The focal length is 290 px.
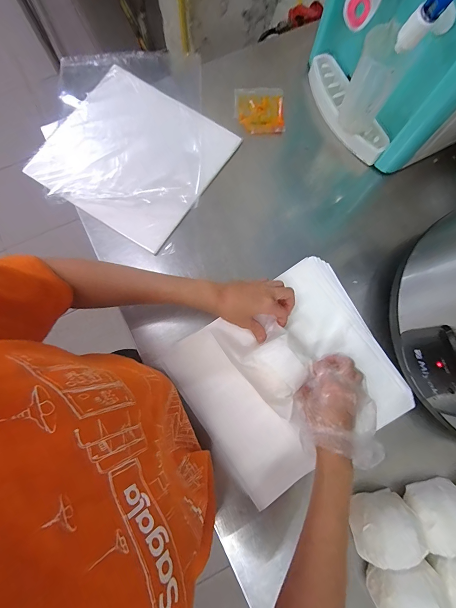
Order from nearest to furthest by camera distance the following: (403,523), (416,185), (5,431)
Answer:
(5,431) → (403,523) → (416,185)

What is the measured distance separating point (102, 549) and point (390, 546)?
35.6cm

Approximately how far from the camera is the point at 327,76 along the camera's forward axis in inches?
20.15

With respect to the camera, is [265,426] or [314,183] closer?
[265,426]

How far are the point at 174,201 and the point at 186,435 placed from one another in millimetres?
348

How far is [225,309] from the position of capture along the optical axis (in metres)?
0.383

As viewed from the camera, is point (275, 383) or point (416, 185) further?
point (416, 185)

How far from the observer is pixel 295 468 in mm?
406

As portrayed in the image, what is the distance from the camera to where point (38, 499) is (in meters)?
0.165

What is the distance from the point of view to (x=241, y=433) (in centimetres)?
42.8

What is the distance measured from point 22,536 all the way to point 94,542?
42 millimetres

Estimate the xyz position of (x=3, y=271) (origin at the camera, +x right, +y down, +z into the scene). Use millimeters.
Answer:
(-202, -30, 265)

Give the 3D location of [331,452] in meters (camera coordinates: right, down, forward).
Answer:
(0.116, 0.166, 0.330)

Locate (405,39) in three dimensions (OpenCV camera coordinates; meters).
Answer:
(0.208, -0.309, 0.345)

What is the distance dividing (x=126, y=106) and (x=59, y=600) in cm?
61.4

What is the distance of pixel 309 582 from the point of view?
0.273m

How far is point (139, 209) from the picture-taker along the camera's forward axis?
0.473 m

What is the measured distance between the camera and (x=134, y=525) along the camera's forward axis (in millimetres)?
199

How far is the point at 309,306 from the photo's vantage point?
0.464m

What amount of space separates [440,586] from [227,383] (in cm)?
34.9

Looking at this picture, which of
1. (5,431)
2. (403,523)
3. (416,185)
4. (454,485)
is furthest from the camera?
(416,185)

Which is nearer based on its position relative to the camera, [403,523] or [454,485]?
[403,523]

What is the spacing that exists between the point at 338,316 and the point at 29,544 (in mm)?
428
